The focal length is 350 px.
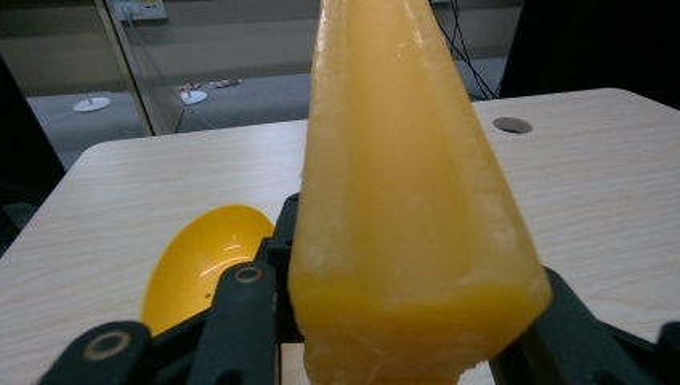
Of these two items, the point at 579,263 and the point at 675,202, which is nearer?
the point at 579,263

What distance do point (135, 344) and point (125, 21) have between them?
1619 millimetres

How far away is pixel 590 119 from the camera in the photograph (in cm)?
51.4

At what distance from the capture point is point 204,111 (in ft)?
6.823

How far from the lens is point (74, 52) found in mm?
1316

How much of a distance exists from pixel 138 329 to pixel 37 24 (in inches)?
66.81

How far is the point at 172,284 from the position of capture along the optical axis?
0.698 feet

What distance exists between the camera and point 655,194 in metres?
0.367

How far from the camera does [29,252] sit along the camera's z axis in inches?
11.38

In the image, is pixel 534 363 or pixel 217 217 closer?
pixel 534 363

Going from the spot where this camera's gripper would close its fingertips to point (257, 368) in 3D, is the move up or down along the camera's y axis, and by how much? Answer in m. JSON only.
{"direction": "down", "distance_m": 0.021}

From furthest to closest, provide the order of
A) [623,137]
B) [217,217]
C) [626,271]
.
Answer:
[623,137], [626,271], [217,217]

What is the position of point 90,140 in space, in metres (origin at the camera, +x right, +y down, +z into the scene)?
(-1.267, -0.266, 1.752)

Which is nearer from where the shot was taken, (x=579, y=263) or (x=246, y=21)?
(x=579, y=263)

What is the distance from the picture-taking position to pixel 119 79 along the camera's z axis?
1408 mm

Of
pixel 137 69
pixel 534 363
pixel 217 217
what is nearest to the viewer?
pixel 534 363

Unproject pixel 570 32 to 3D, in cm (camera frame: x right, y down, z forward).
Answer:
(72.1, -50.2, 108.3)

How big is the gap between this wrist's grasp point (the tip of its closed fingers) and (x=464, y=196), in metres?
0.049

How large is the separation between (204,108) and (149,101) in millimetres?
591

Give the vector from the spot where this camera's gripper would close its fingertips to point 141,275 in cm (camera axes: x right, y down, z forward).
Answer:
(-16.5, 5.7, 15.9)

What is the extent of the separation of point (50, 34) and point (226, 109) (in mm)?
926

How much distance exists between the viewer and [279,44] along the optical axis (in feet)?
4.907

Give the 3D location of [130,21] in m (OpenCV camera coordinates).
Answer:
(-0.800, -0.654, 1.318)

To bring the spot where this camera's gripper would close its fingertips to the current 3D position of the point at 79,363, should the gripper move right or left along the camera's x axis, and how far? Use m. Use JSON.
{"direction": "left", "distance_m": 0.053}

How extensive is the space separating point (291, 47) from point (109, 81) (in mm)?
752

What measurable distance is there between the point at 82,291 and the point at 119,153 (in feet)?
0.710

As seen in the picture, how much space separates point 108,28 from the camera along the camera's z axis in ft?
4.149
